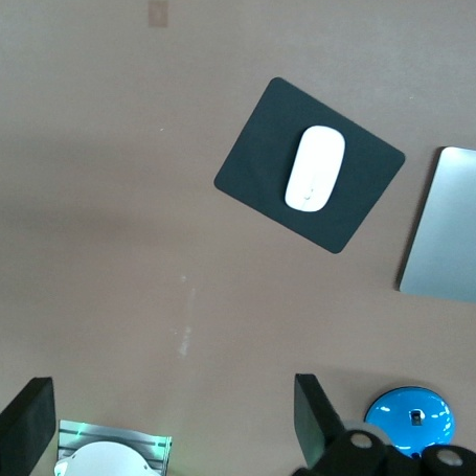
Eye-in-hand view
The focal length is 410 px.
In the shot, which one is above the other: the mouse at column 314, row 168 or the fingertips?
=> the mouse at column 314, row 168
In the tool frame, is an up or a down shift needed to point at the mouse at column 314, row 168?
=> up
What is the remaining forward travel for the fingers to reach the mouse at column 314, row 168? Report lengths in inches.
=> 14.8
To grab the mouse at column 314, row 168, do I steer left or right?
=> right
